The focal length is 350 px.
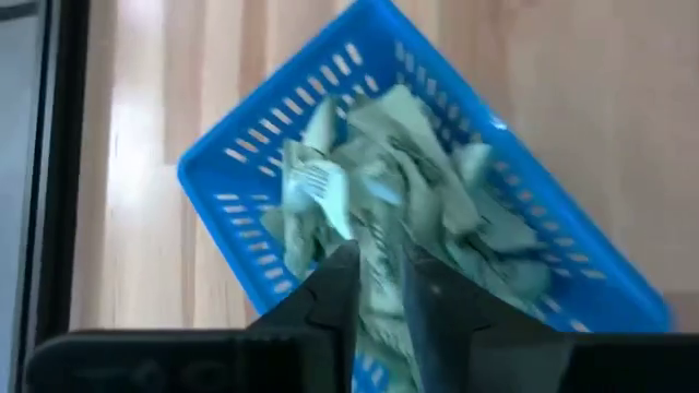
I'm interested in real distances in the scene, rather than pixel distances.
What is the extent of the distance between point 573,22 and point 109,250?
29.6 cm

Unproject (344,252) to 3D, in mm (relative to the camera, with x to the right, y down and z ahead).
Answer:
(-2, 15, 101)

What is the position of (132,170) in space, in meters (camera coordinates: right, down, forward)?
(-0.144, -0.019, 0.230)

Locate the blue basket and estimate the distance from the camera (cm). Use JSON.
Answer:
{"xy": [218, 164], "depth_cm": 15.6}

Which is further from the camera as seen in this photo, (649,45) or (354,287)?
(649,45)

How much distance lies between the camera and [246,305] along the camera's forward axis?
7.81 inches

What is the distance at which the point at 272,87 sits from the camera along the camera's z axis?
142 millimetres

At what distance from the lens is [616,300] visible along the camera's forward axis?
0.109 metres

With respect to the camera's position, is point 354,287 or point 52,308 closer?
point 354,287

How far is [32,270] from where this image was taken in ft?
0.736

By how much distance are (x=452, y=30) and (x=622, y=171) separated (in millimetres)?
105

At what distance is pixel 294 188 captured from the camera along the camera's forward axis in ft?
0.451

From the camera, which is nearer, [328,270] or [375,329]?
[328,270]

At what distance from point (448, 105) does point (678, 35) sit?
0.118 m

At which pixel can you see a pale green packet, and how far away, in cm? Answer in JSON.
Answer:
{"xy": [380, 317], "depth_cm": 13.1}

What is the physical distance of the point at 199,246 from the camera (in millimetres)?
211

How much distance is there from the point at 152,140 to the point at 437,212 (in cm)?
19.6

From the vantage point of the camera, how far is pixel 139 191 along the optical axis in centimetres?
22.7

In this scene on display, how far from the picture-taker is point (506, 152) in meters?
0.116
